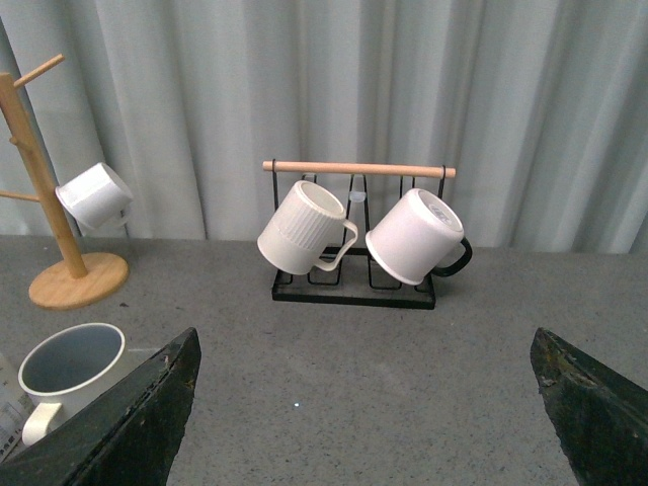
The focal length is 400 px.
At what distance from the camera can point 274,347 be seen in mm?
485

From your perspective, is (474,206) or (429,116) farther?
(474,206)

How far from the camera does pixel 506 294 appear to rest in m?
0.58

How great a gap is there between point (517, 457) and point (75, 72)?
73.0 cm

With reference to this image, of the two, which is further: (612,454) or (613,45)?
(613,45)

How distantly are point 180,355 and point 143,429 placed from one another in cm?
1.6

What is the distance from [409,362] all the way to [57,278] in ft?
1.70

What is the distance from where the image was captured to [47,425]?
0.997 ft

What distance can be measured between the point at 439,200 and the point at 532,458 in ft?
0.95

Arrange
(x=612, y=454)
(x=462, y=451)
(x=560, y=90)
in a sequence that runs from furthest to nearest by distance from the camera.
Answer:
1. (x=560, y=90)
2. (x=462, y=451)
3. (x=612, y=454)

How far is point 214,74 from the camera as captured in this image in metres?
0.57

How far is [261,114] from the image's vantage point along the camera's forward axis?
1.938 ft

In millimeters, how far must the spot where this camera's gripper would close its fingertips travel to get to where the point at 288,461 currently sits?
315

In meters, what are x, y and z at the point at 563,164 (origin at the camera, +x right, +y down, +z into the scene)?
(0.378, -0.132, 0.634)

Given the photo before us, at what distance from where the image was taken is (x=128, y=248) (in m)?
0.69

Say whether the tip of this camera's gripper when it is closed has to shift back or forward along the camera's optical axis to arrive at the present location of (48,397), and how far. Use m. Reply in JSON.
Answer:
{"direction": "forward", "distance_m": 0.212}

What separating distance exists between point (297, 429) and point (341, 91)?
0.45m

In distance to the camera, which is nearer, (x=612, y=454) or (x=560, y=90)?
(x=612, y=454)

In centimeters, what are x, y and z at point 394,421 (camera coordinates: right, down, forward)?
(6.9, 17.2, 39.7)

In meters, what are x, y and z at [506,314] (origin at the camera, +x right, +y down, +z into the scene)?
(0.243, 0.089, 0.536)

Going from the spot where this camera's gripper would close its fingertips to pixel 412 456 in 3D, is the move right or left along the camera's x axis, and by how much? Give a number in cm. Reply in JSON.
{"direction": "right", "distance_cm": 7.2}

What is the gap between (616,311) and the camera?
0.54 meters

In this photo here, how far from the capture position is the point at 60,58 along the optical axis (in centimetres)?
46.7

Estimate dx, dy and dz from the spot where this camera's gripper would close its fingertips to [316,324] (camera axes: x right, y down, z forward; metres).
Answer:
(-0.019, 0.076, 0.420)

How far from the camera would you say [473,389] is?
1.413ft

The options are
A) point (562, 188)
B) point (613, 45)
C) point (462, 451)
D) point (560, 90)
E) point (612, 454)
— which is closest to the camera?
point (612, 454)

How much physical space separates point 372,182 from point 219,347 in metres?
0.30
